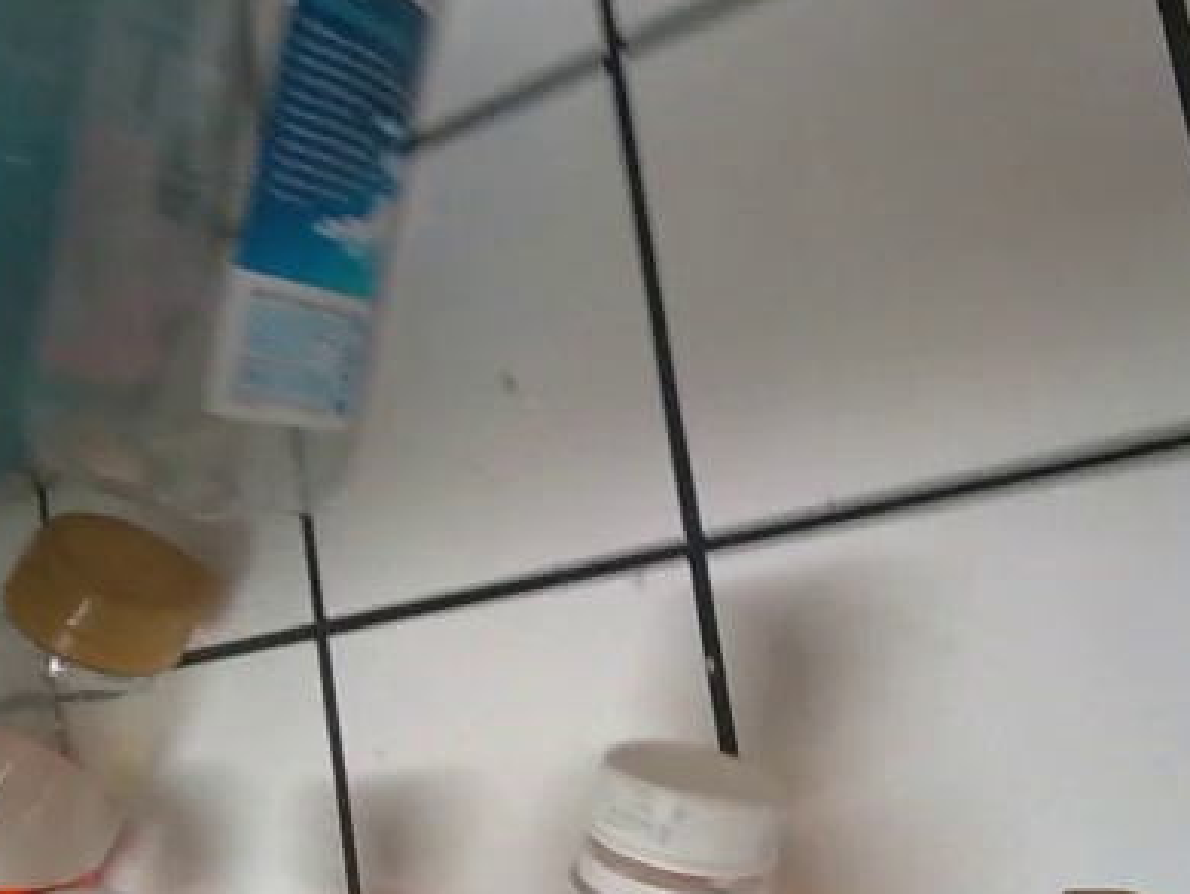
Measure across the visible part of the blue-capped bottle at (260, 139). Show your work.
True span ≈ 6.2 cm
Edge pixels: (86, 108), (401, 165)
Span in the image = √((401 − 86)² + (165 − 108)²) = 320 px
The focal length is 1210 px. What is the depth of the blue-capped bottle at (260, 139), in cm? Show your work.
Distance = focal length × true span / span in the image = 1210 × 6.2 / 320 = 23.4 cm
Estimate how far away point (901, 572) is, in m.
0.21
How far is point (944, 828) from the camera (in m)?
0.20
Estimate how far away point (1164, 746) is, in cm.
18.5
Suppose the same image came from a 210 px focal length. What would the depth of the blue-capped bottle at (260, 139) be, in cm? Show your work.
Distance = focal length × true span / span in the image = 210 × 6.2 / 320 = 4.1 cm
